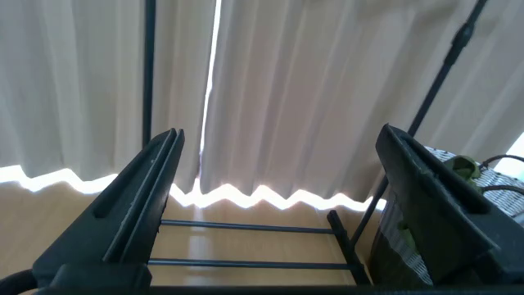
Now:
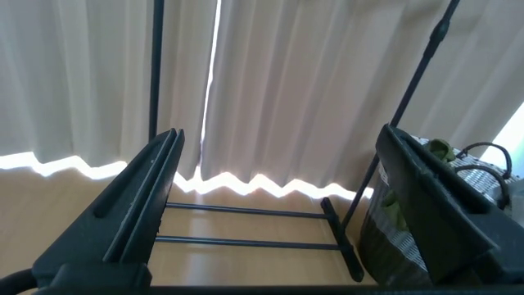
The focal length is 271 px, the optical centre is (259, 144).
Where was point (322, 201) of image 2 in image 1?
[329, 214]
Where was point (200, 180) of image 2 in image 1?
[199, 193]
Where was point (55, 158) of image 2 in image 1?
[44, 172]
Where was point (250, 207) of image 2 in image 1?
[252, 223]
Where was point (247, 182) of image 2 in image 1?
[249, 194]
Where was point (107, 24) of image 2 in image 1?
[97, 29]
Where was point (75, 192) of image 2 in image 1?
[65, 209]
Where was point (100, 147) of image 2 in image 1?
[92, 159]
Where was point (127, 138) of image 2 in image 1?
[121, 151]
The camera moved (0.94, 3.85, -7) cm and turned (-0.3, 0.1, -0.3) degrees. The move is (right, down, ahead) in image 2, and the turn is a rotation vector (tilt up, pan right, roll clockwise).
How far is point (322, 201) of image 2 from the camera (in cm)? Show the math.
In image 1: (329, 214)
Lens distortion: small
Without the rotation = (329, 214) rotated by (0.3, -0.1, 0.3) degrees = (328, 213)
Shift in y = 213 − 201 = 12 px
Pixels from centre = 213 − 144 = 69 px
Depth = (focal length × move down − pixels from centre × move ahead) / shift = (271 × 3.85 − 69 × (-7)) / 12 = (1043.35 − (-483)) / 12 = 1526.35 / 12 = 127.2 cm
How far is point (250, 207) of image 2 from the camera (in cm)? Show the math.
In image 1: (252, 223)
Lens distortion: small
Without the rotation = (252, 223) rotated by (0.3, -0.1, 0.3) degrees = (251, 221)
Shift in y = 221 − 207 = 14 px
Pixels from centre = 221 − 144 = 77 px
Depth = (focal length × move down − pixels from centre × move ahead) / shift = (271 × 3.85 − 77 × (-7)) / 14 = (1043.35 − (-539)) / 14 = 1582.35 / 14 = 113.0 cm
